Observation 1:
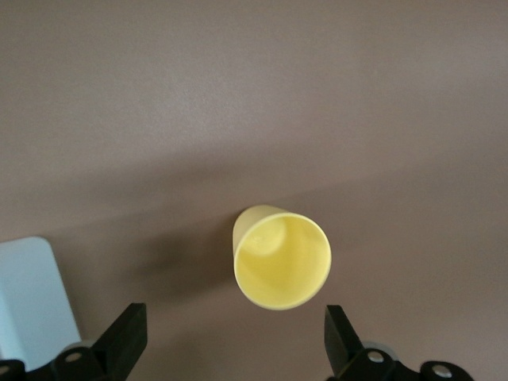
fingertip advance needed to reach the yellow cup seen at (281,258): 14.3 cm
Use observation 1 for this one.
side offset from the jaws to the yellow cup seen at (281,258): Right: 3.5 cm
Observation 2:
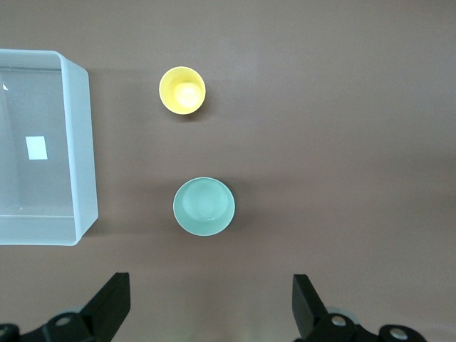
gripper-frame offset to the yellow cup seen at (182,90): Left: 8.1 cm; up: 18.9 cm; forward: 38.2 cm
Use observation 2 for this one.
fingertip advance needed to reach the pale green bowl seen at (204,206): 41.0 cm
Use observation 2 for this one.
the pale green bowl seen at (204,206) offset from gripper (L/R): Left: 4.5 cm
